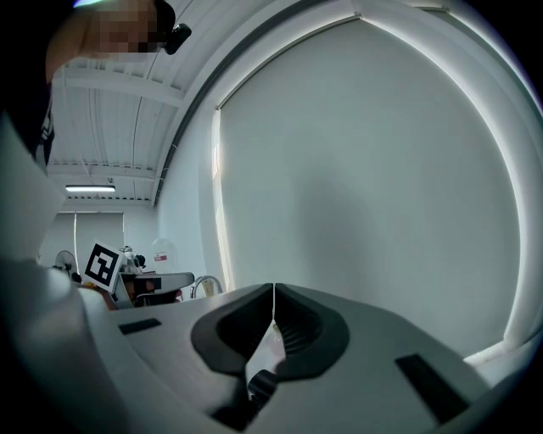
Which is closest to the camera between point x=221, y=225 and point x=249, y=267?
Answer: Point x=249, y=267.
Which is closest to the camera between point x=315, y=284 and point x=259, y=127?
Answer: Point x=315, y=284.
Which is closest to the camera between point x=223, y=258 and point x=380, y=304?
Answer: Point x=380, y=304.
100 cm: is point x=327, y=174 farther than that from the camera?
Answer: No.
